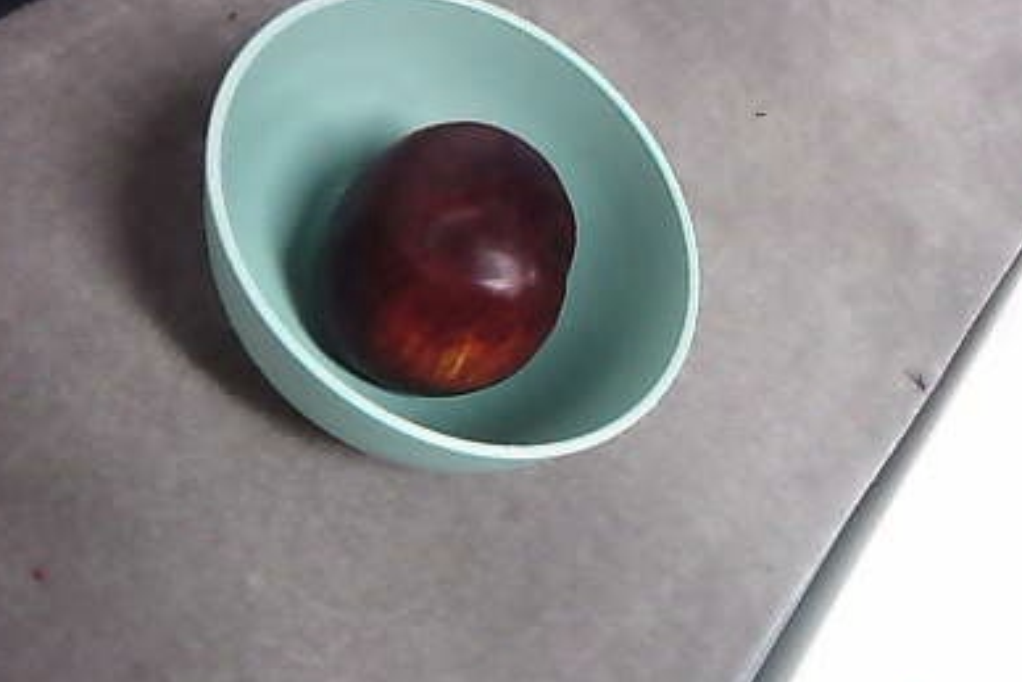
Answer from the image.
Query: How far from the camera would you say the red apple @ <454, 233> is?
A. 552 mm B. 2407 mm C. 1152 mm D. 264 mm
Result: D. 264 mm
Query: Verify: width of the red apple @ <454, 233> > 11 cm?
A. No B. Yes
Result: A. No
